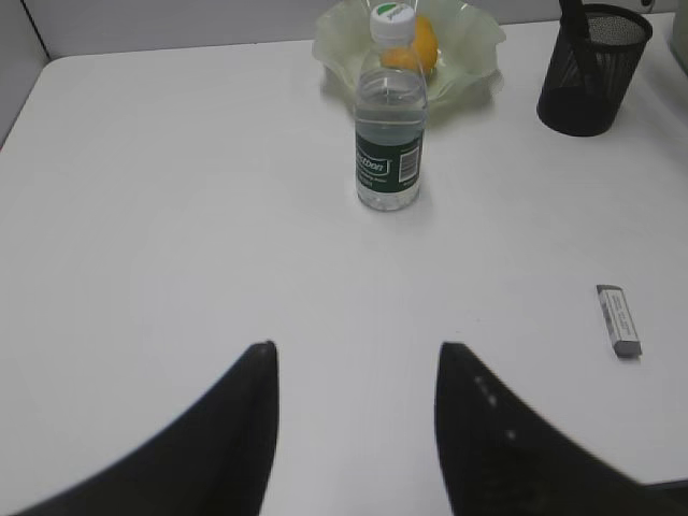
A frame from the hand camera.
<question>With pixel x growing to the right, is the x of the bottle seen at (390, 90) minus the x of the eraser negative or positive?
A: negative
B: positive</question>
<answer>A: negative</answer>
<question>If I push the eraser from its right side, will it move toward the centre or away from the centre of the photo?
A: toward the centre
B: away from the centre</question>
<answer>A: toward the centre</answer>
